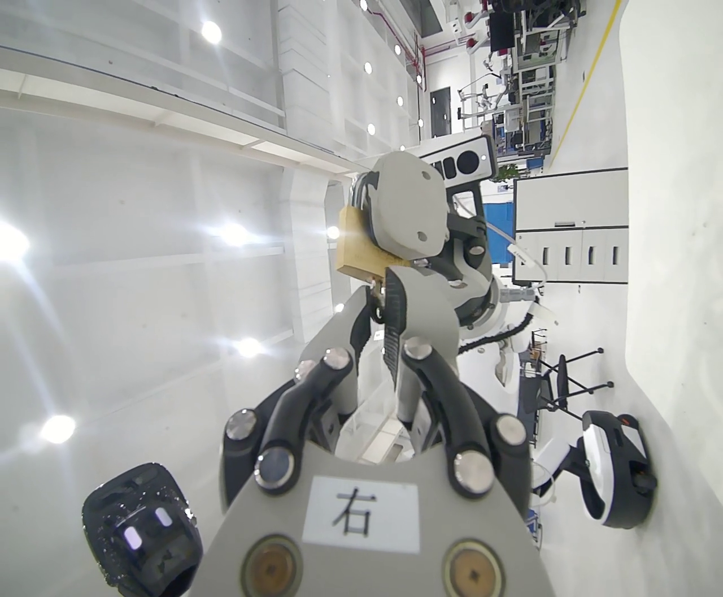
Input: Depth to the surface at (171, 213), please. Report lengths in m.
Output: About 2.76 metres
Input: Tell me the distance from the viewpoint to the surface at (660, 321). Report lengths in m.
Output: About 0.35 metres
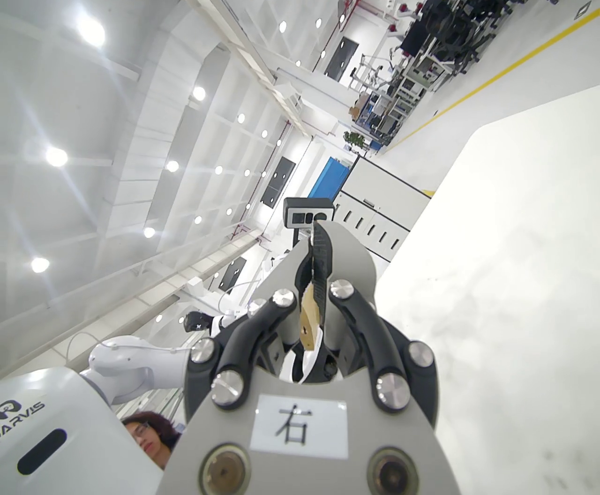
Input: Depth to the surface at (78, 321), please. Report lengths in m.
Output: About 3.49 metres
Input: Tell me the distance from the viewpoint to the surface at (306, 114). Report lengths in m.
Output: About 6.47 metres
